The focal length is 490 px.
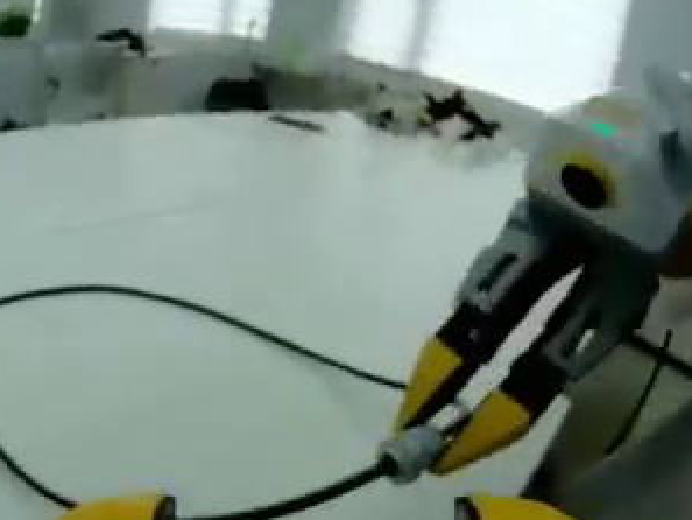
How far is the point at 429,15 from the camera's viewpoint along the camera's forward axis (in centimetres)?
253.0

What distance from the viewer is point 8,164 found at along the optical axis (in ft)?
2.473

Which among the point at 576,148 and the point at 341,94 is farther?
the point at 341,94

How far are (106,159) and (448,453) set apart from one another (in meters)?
0.876

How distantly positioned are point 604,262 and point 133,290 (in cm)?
44.0

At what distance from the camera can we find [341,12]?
283.0 cm

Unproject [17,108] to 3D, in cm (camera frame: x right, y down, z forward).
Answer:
(-96.8, -46.5, 118.6)

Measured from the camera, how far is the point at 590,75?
7.049ft

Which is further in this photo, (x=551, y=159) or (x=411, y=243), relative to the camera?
(x=411, y=243)

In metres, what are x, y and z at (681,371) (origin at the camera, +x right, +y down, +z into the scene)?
(1.865, 0.592, 2.220)

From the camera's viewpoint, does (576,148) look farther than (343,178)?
No

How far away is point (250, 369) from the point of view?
16.43 inches

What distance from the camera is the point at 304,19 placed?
2.994m

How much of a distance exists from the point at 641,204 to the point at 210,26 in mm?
3924

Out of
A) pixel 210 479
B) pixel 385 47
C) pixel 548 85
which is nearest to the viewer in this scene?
pixel 210 479

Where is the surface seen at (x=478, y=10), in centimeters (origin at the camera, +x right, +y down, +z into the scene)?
(73.5, -135.0, 237.2)

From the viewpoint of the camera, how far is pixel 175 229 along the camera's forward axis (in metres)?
0.640

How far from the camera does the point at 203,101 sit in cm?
180.4

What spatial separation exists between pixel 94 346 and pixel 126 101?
10.031ft

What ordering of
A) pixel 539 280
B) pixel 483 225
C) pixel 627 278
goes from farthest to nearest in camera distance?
1. pixel 483 225
2. pixel 539 280
3. pixel 627 278

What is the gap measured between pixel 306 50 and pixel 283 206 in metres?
2.600

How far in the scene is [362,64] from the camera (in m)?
2.845

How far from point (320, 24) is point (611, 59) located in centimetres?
180.1
